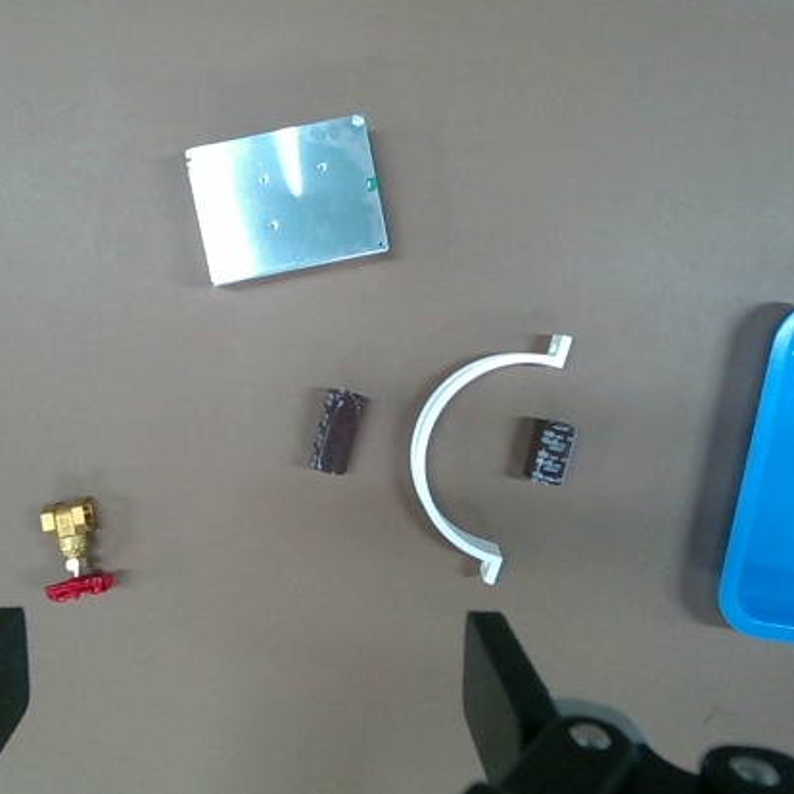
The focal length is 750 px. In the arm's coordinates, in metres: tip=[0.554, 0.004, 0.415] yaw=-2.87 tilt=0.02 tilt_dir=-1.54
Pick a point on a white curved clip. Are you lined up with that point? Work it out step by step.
White curved clip: at (474, 545)
Spot straight below the gripper: (276, 415)
Error right in the image ≈ 0.151 m
Error up in the image ≈ -0.102 m
Image right, in the arm's axes = (cos(yaw), sin(yaw)) = (cos(-2.87), sin(-2.87)) = (-0.963, -0.268)
Image up, in the arm's axes = (-sin(yaw), cos(yaw)) = (0.268, -0.963)
Move = error right × image right + error up × image up = 0.151 × (-0.963, -0.268) + (-0.102) × (0.268, -0.963) = (-0.173, 0.058) m
New position = tip + move = (0.554, 0.004) + (-0.173, 0.058) = (0.381, 0.062) m
Length of the move = √((-0.173)² + 0.058²) = 0.182 m
Lined up (within 0.02 m)? 0.182 ≥ 0.02, so no
